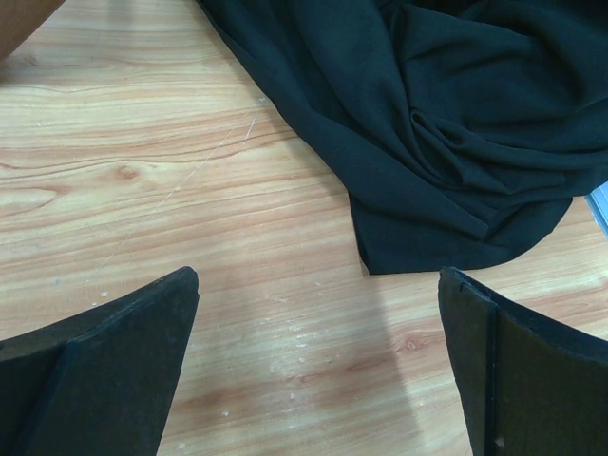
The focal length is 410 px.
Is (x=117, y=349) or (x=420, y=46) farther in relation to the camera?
(x=420, y=46)

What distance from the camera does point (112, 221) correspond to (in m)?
0.19

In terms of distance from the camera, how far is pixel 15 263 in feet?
0.59

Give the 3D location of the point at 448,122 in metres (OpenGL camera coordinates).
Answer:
(0.070, 0.051, -0.193)

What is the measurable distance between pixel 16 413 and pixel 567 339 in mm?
100

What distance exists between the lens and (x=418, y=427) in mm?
177

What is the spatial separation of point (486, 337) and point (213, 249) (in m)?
0.13

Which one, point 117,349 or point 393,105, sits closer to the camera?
point 117,349

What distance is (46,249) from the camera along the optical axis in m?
0.18

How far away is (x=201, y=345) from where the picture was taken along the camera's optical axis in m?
0.18

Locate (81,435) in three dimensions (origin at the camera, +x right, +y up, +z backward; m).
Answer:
(-0.044, -0.041, -0.085)

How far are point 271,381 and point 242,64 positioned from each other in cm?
16.6

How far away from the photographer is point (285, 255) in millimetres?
200

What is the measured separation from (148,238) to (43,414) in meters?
0.12

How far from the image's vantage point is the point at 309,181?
8.59 inches

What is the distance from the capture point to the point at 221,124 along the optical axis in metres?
0.22

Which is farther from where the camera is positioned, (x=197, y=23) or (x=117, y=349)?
(x=197, y=23)

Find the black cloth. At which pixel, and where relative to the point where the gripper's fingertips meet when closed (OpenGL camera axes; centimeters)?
(503, 114), offset (9.6, 7.6, -4.9)
